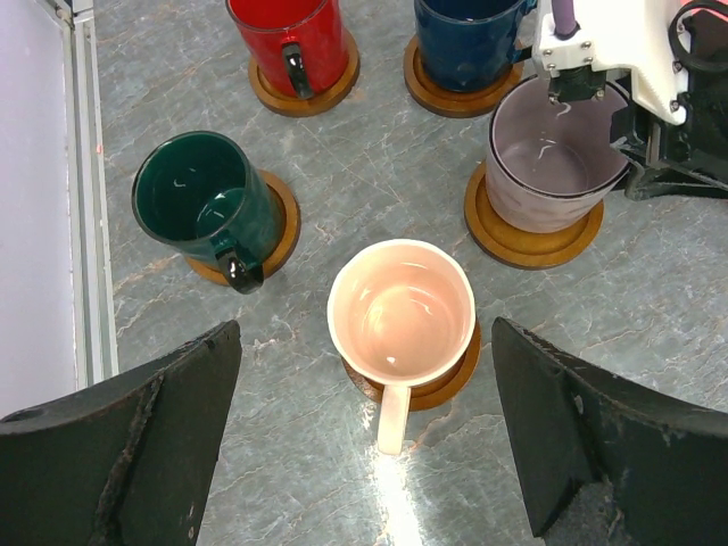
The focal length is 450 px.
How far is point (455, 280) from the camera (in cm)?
27.3
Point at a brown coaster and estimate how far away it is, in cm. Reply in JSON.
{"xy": [291, 107], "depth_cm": 41.8}
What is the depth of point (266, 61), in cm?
37.7
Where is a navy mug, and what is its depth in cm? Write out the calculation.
Location: (466, 36)
Edges: (419, 46), (515, 46)
Span in the image = 515 − 419 = 96 px
Actual span ≈ 7.8 cm
Depth = focal length × actual span ÷ span in the image = 450 × 7.8 ÷ 96 = 36.6 cm
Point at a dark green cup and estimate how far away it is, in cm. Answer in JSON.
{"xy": [203, 201], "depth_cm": 38.4}
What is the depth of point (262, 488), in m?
0.339
